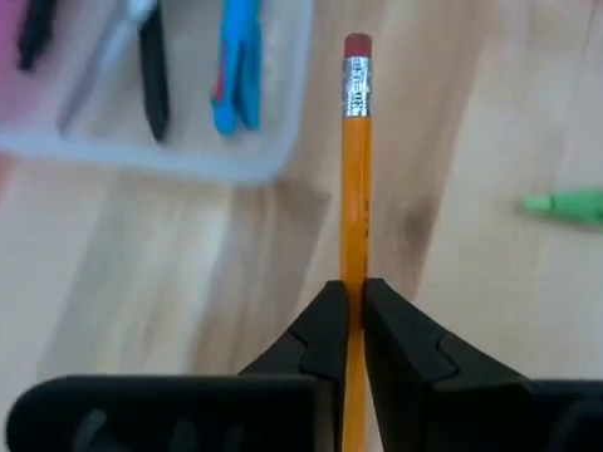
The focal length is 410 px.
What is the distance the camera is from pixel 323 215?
164mm

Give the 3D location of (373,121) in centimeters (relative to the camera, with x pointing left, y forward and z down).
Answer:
(-3.1, 17.1, -4.4)

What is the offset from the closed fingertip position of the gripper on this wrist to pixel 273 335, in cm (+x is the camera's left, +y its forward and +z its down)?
(2.6, 4.8, 2.2)

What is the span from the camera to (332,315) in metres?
0.081

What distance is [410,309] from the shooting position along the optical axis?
0.084 m

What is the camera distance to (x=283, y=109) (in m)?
0.172

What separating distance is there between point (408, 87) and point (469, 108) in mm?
27

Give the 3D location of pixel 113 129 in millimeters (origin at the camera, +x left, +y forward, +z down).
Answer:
(76, 169, -39)

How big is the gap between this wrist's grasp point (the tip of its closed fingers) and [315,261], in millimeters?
53

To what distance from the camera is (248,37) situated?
6.45 inches

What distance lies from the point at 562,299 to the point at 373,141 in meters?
0.099

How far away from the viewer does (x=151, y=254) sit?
16.3 cm

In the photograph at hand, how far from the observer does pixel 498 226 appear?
0.161m

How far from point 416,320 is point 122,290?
124 mm

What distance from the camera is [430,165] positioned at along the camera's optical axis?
0.167 meters

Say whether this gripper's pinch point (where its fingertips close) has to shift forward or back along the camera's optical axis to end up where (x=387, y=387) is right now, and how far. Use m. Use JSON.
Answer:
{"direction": "back", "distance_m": 0.031}

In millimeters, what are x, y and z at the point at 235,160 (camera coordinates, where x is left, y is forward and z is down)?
(26, 165, -26)

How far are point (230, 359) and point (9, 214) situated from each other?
10.7cm

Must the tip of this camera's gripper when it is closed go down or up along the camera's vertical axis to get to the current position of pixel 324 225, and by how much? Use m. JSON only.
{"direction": "up", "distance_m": 0.020}

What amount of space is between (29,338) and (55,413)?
0.151m

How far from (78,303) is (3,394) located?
42 mm

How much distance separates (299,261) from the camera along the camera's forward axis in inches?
6.34
